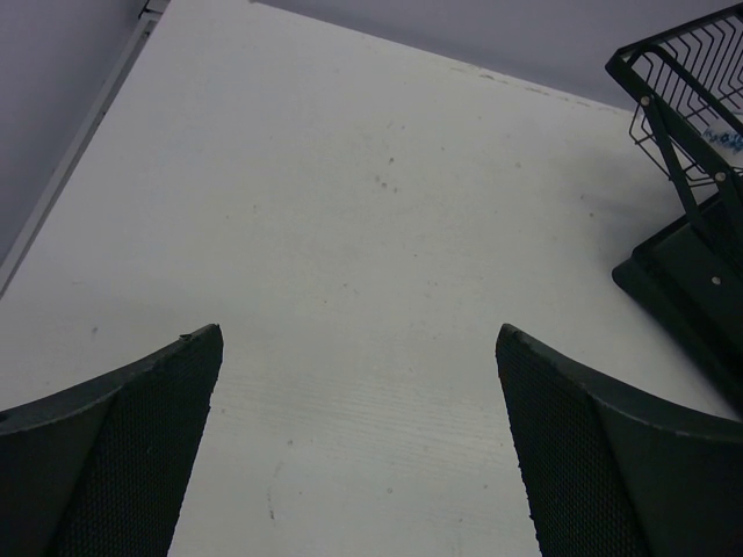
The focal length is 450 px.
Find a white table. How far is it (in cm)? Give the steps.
Position in the image: (350, 209)
Edges: (14, 278), (611, 278)
Size in the image = 611 - 14 = 597 px
Actual size ≈ 59.6 cm
Depth = focal length * actual size / size in the image = 450 * 59.6 / 597 = 44.9 cm
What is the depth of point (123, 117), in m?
0.472
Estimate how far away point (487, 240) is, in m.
0.503
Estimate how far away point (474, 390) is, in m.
0.429
